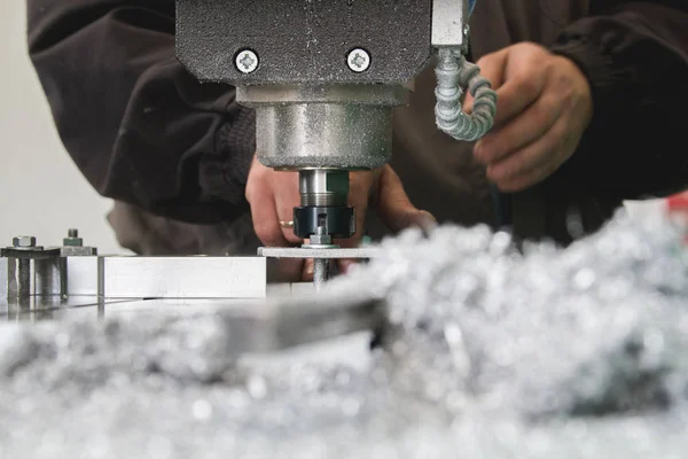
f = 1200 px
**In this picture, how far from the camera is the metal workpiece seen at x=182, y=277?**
67.2 centimetres

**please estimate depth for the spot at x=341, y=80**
63.1 centimetres

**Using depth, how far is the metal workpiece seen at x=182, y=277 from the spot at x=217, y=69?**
12.0 centimetres

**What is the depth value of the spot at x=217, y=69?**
63.3 centimetres

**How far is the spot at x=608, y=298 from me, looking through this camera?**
49.1 centimetres

